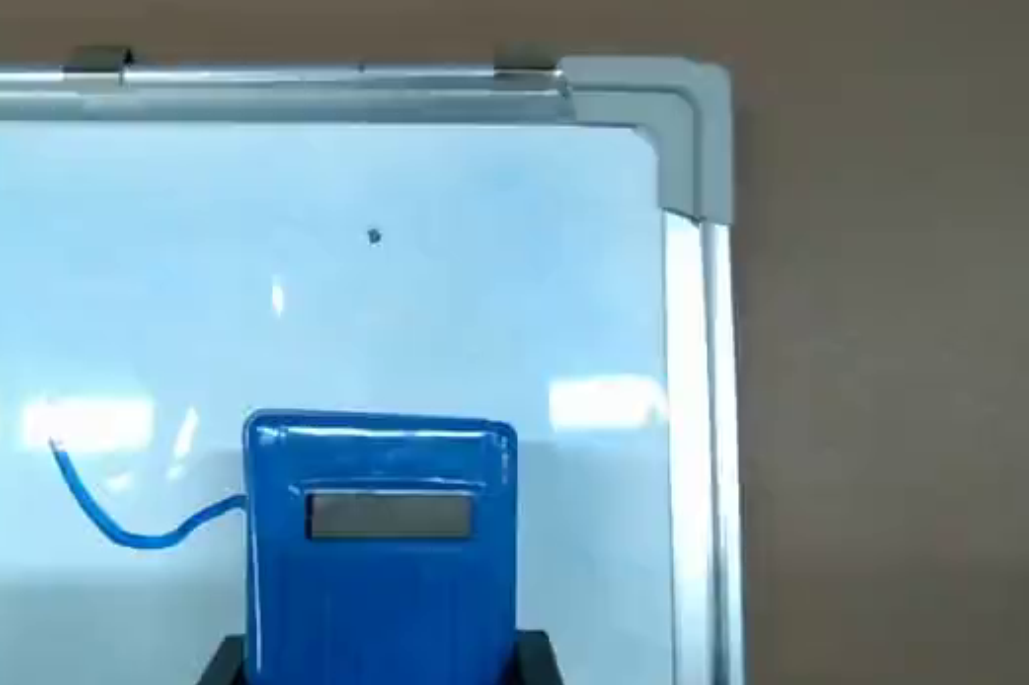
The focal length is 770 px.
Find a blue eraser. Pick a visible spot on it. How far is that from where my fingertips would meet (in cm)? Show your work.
Where the fingertips would meet: pixel (391, 660), depth ≈ 15.6 cm
Blue eraser: pixel (380, 528), depth ≈ 13.6 cm
Ahead = object depth - fingertip depth = 13.6 - 15.6 = -2.0 cm
Right of the fingertips ≈ -0.1 cm
Down from the fingertips ≈ -3.1 cm
Straight-line distance = √(ahead² + right² + down²) = √((-2.0)² + (-0.1)² + (-3.1)²) = 3.7 cm
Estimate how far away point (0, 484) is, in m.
0.197
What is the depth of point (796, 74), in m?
0.216
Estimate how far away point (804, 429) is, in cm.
20.1
